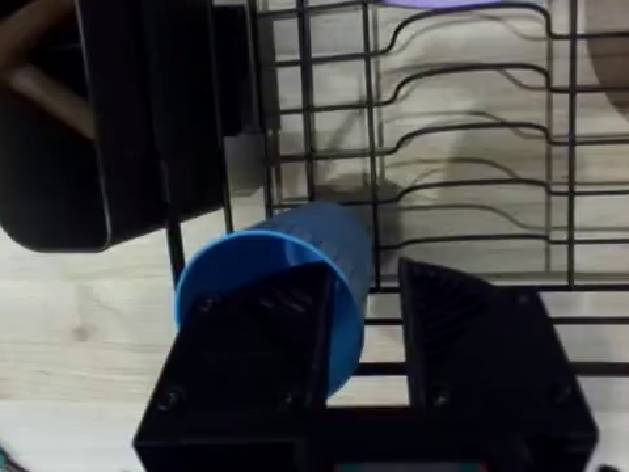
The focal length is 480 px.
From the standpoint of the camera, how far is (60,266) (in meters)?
0.352

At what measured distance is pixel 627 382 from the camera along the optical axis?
0.924 ft

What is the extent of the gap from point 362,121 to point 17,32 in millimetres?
171

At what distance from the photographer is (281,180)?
0.998ft

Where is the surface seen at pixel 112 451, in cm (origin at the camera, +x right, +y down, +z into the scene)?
(-14.8, 15.9, 37.1)

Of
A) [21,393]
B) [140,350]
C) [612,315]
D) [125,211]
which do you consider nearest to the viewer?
[125,211]

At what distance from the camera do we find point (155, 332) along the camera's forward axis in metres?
0.344

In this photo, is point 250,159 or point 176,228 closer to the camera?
point 176,228

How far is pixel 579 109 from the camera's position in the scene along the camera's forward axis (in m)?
0.259

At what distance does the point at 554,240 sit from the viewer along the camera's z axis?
27.5 cm

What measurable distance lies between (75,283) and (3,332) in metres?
0.073

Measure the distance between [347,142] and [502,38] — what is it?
0.106 meters

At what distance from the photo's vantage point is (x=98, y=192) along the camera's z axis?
0.800 feet

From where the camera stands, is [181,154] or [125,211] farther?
[181,154]

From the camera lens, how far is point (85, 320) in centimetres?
35.4

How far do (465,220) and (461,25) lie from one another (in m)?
0.113

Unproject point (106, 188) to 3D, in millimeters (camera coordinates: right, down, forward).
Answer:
(-76, -18, 185)
